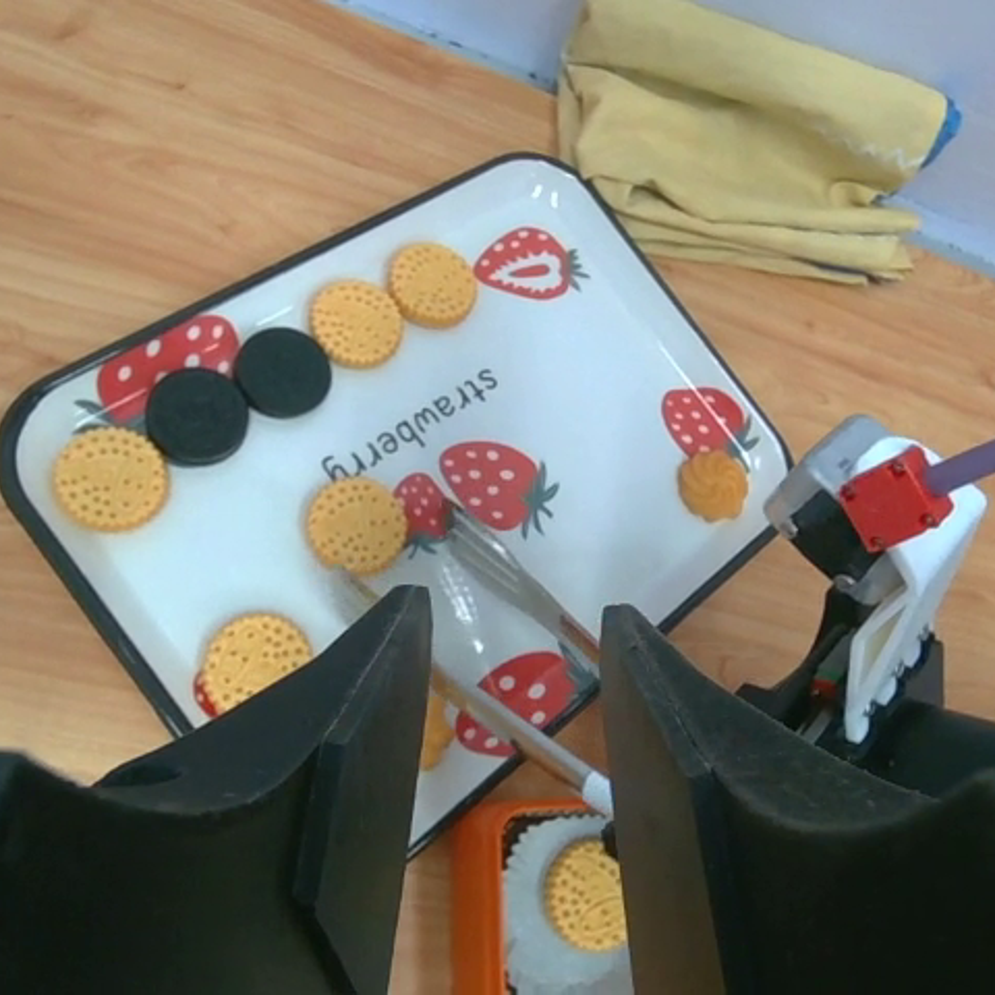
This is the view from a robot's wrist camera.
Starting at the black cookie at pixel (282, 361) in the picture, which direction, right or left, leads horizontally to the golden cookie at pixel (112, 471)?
left
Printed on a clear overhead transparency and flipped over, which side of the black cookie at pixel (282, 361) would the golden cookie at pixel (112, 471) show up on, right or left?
right
